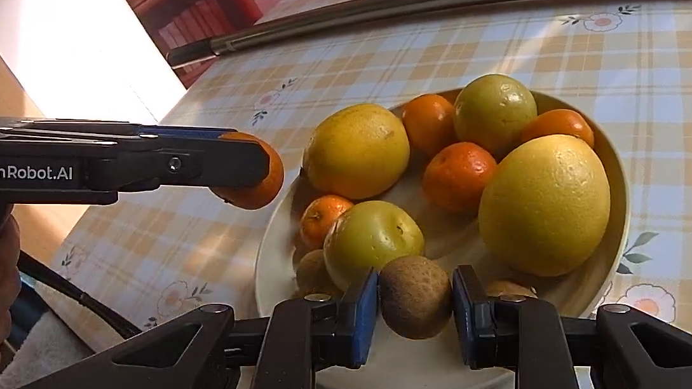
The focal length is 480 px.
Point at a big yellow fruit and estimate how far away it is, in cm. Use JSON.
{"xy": [544, 204], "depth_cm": 18.2}
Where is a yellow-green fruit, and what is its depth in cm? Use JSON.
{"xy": [495, 107], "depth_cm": 24.7}
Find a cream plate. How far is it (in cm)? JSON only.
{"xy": [403, 371], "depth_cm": 18.8}
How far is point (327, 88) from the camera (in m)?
0.422
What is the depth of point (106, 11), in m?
1.061
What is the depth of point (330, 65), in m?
0.456
